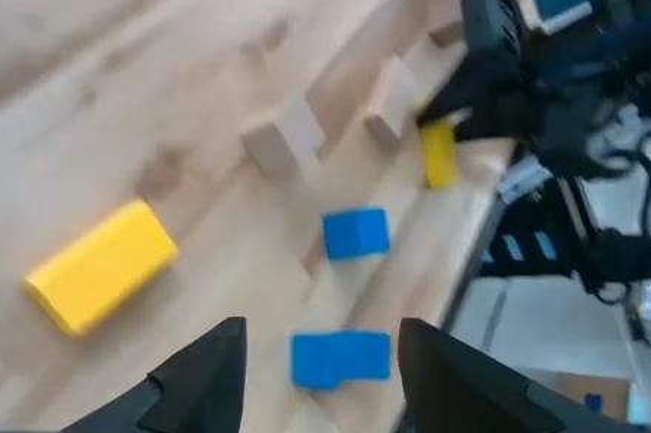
**A robot computes the horizontal offset from the blue cube at pixel <358, 226> to the yellow block at pixel <80, 284> in image pixels, with x increasing rightward. Is that offset positive or negative?**
negative

**For an arm entering from the right edge of the camera's view, which of the yellow block at pixel <80, 284> or the blue cube at pixel <358, 226> is first in line?**
the blue cube

